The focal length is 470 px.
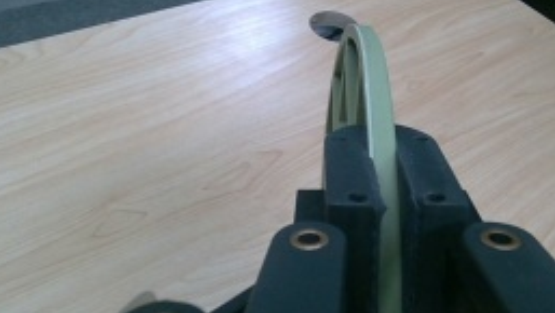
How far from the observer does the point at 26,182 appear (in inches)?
11.83

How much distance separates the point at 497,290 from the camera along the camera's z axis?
0.060 m

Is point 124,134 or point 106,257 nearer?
point 106,257

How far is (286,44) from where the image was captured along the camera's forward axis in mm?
416

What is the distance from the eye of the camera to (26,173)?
0.998 feet

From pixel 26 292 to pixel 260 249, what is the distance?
0.123 metres

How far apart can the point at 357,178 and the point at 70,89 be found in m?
0.317

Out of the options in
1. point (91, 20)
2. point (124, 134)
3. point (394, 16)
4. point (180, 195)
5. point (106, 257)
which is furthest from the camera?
point (91, 20)

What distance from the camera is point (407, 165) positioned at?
0.296 ft

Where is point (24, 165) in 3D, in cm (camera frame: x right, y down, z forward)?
(-15.5, 0.5, 30.8)

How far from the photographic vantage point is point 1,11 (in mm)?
1302

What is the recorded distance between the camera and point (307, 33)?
0.429 metres

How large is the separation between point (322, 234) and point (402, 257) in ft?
0.062

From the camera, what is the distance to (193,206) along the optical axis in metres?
0.300

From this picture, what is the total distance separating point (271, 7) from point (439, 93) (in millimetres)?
180

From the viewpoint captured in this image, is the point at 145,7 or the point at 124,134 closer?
the point at 124,134

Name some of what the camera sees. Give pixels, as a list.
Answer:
- plate (363, 96)

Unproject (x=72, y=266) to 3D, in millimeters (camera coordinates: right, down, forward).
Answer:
(-110, 60, 269)
